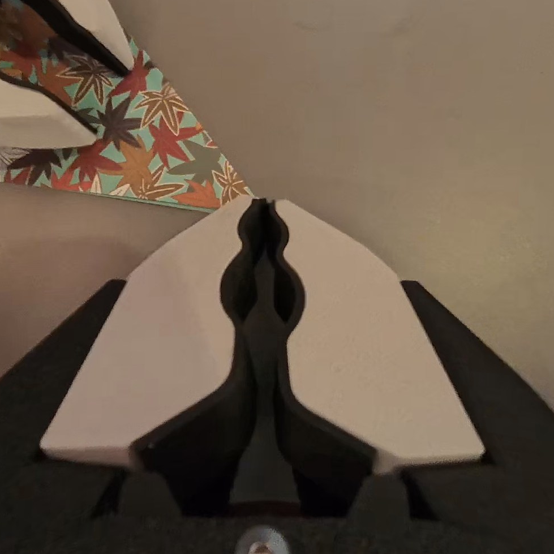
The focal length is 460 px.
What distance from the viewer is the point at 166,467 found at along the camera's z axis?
0.222 ft

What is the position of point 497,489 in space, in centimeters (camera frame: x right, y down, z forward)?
(2.9, 2.7, 6.3)

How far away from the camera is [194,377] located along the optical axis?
75 mm

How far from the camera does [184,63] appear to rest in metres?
0.146

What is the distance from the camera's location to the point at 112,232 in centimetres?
14.7

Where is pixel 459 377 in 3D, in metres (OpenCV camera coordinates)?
(0.029, 0.016, 0.076)

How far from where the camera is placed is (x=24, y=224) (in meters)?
0.147

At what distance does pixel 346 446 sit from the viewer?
0.068 m

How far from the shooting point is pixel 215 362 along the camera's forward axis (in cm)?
7.7

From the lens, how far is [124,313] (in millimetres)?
85

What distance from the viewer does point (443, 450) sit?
0.067m
